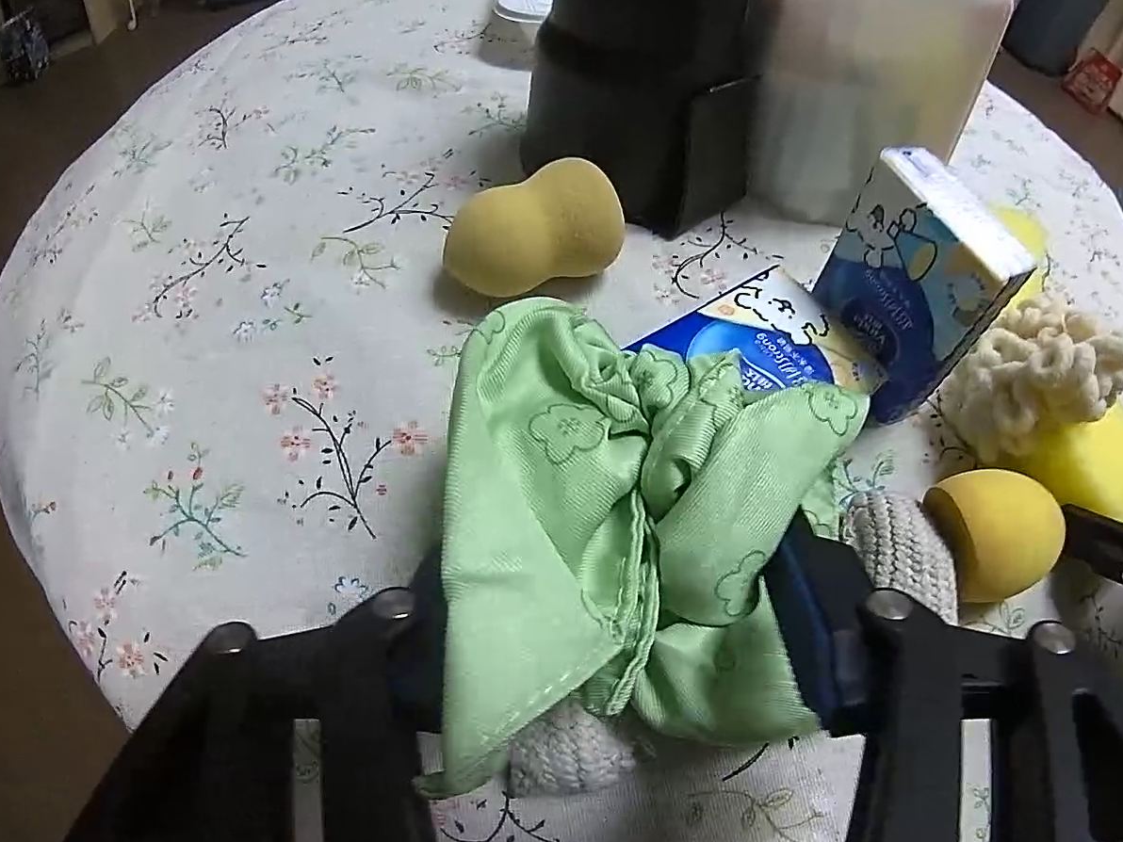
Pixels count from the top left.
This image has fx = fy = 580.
**Question:** So how far away from us is the black canister at (x=640, y=85) in this picture (cm)? A rough figure will do. Number only.
**Answer:** 18

**Question:** So how far away from us is the green cloth at (x=619, y=497) in this picture (cm)? A rough figure will do. Number only.
**Answer:** 11

**Question:** So how far away from us is the egg-shaped sponge at (x=550, y=225) in this picture (cm)? A rough figure will do. Number only.
**Answer:** 17

**Question:** So how far away from us is the tissue pack at (x=922, y=267) in this picture (cm)? A rough figure will do. Number only.
**Answer:** 14

